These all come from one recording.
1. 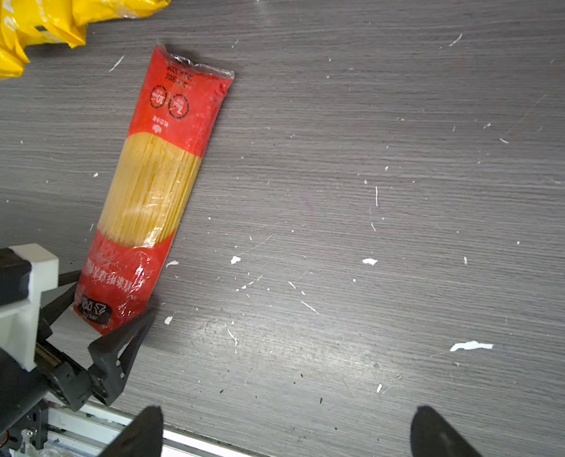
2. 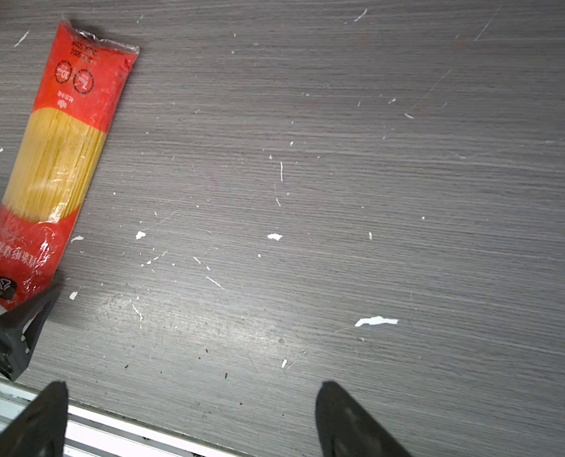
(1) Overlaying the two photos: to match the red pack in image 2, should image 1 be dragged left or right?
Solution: left
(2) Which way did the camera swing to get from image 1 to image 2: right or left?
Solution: right
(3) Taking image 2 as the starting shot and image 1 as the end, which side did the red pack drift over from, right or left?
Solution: left
